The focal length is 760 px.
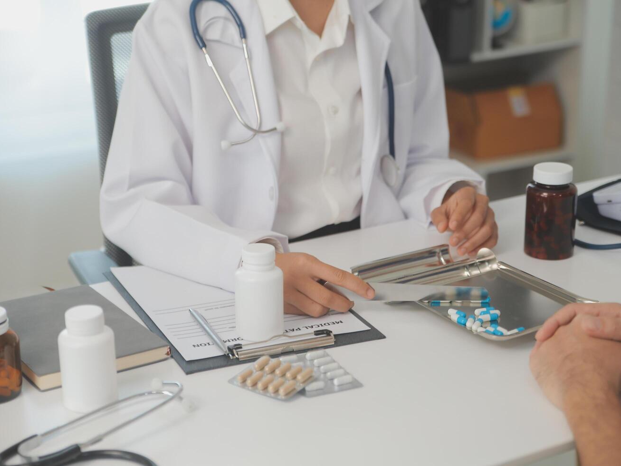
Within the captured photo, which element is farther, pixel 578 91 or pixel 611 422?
pixel 578 91

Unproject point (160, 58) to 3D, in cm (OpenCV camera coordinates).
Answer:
(-25, -29, 128)

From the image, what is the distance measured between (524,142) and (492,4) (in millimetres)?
513

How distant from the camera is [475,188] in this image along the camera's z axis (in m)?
1.46

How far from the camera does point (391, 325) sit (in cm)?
103

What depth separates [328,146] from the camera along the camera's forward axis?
141 centimetres

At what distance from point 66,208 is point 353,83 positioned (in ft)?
4.10

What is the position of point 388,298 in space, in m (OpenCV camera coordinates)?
(0.11, 0.09, 1.07)

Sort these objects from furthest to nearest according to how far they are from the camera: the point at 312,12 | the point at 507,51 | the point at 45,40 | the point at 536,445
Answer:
the point at 507,51, the point at 45,40, the point at 312,12, the point at 536,445

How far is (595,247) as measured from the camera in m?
1.26

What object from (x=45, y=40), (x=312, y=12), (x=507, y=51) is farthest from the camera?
(x=507, y=51)

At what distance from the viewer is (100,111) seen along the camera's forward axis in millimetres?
1439

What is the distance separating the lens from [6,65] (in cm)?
211

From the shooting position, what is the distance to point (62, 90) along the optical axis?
221 cm

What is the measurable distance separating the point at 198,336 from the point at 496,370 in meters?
0.38

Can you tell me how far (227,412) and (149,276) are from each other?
0.41 meters

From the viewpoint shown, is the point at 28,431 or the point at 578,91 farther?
the point at 578,91

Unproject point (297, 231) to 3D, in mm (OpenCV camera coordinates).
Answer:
(-25, -2, 1415)

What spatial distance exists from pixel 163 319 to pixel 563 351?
0.52 meters

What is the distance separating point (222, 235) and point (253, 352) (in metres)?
0.28

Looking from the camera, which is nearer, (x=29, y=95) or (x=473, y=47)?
(x=29, y=95)

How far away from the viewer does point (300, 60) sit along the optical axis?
4.58 ft

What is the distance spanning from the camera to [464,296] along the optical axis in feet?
3.45
